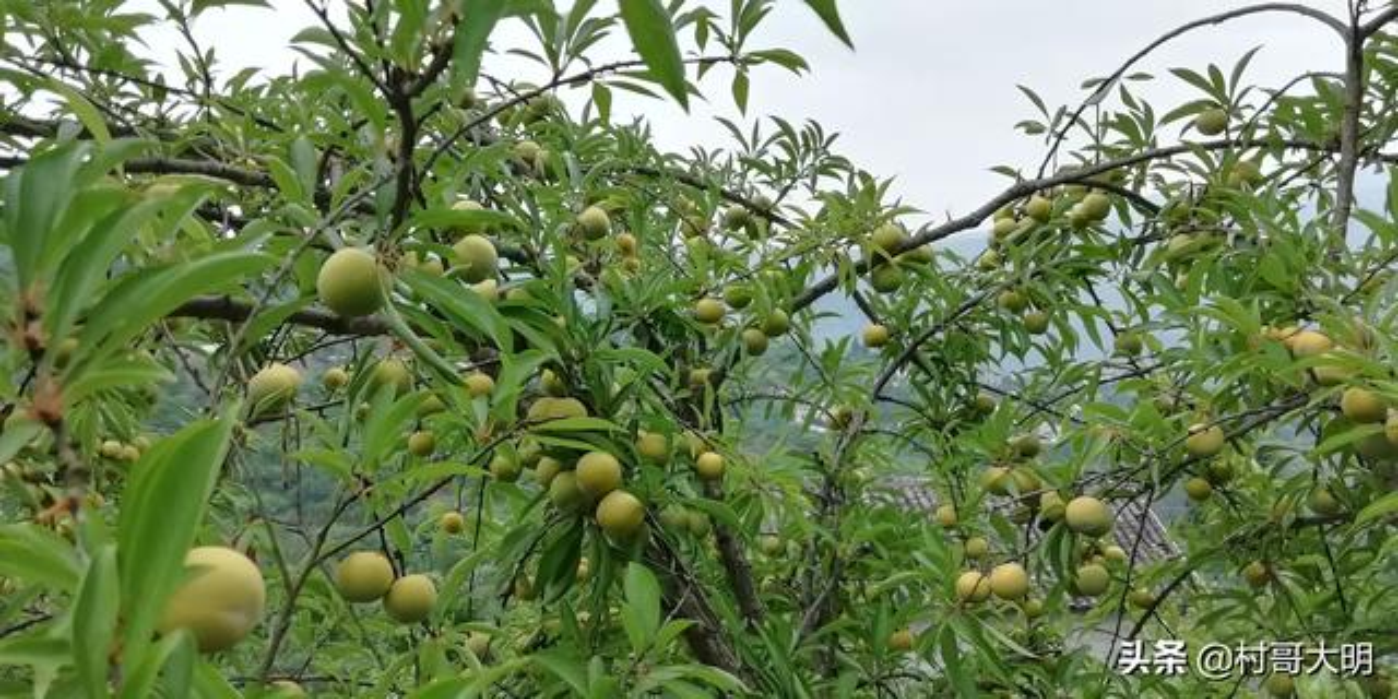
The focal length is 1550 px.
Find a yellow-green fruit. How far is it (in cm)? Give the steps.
Location: (217, 599)
Opposite edges: (195, 641), (243, 555)
Apparent size = sqrt((243 - 195)^2 + (641 - 555)^2) = 98 px
Actual size: about 3.9 cm
Distance from the camera = focal length * actual size / apparent size = 1550 * 3.9 / 98 = 61.7 cm
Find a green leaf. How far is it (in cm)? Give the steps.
Location: (164, 520)
Opposite edges: (127, 658), (202, 420)
Apparent size = sqrt((202 - 127)^2 + (658 - 420)^2) = 250 px
Actual size: about 8.8 cm
Distance from the camera = focal length * actual size / apparent size = 1550 * 8.8 / 250 = 54.6 cm
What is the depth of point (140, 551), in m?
0.543
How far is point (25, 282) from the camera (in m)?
0.603
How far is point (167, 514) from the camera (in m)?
0.546
